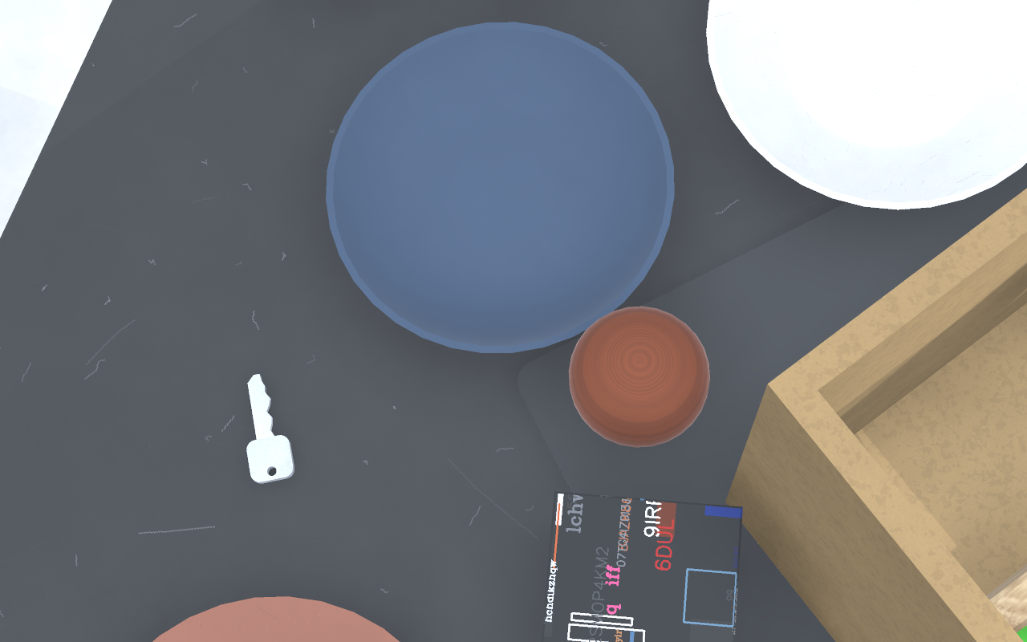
[INFO] straight-line distance the bowl at (500, 187) to pixel (357, 311): 81 mm
[INFO] viewer distance to the ball at (639, 376): 694 mm
[INFO] camera depth of the key at (266, 442): 751 mm
[INFO] measured distance the ball at (639, 376) to the key at (266, 442): 165 mm
[INFO] the bowl at (500, 187) distance from lens: 774 mm
[INFO] pixel (814, 442) observed depth: 519 mm
